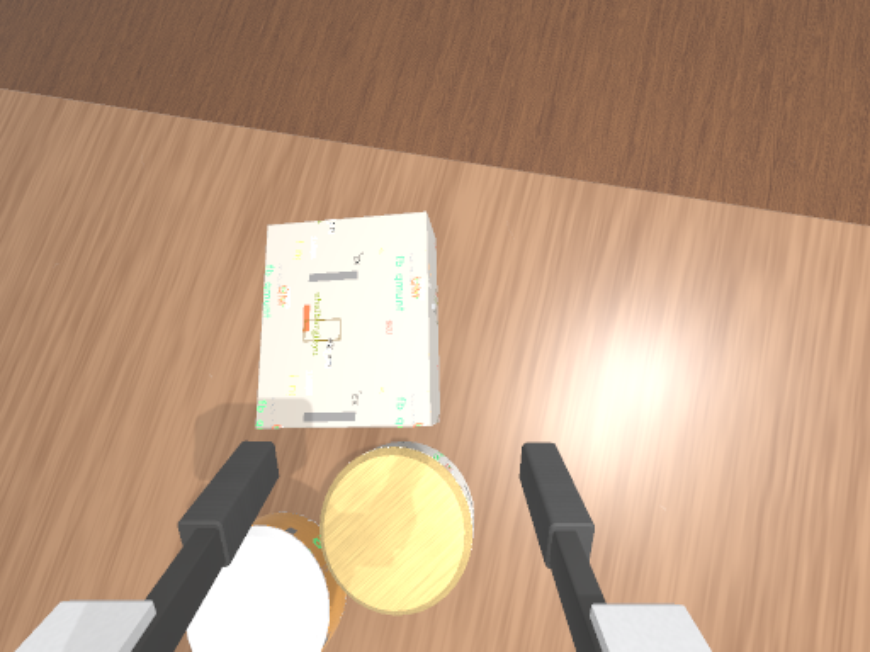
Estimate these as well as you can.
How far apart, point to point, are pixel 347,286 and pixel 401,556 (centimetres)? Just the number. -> 15.0
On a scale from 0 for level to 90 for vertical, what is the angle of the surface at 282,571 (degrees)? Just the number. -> 0
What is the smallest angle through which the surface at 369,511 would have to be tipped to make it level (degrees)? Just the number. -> 0
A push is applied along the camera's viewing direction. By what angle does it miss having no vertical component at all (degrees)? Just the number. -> 77
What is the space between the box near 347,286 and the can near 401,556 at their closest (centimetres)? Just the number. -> 1.2
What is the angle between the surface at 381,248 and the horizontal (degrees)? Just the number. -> 0
